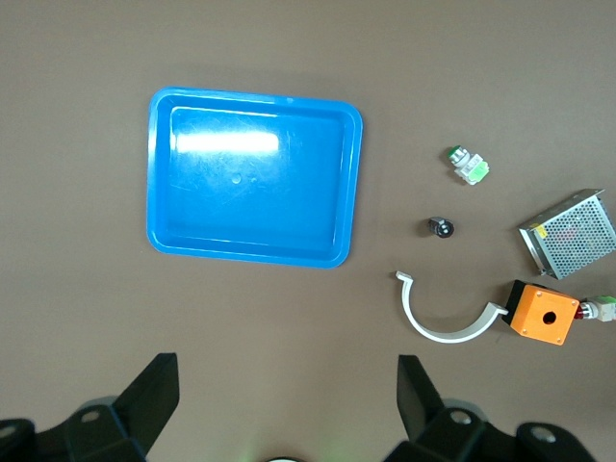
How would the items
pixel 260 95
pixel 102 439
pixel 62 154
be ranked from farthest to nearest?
pixel 62 154 → pixel 260 95 → pixel 102 439

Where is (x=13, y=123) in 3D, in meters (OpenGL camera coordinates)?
(-0.487, 0.183, -0.607)

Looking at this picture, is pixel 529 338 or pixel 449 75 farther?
pixel 529 338

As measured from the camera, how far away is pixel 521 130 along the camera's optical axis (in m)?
0.598

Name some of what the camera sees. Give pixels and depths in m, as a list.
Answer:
- blue tray (255,178): 0.618 m

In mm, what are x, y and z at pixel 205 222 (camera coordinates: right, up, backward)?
(-179, 21, -631)

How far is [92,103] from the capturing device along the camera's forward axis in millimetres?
600

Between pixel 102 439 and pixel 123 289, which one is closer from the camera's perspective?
pixel 102 439

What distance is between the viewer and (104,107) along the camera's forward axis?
0.600m

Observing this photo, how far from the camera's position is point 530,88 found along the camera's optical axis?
586 mm

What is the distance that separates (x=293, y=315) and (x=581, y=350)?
51.9 cm

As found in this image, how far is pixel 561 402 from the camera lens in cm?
67.7

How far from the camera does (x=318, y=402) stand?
0.685m

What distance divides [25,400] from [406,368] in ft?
2.746

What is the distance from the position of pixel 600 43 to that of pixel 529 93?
12.2 cm

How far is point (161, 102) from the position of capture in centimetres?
57.8

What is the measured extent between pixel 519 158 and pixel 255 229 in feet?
1.477

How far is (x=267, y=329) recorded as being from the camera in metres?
0.662
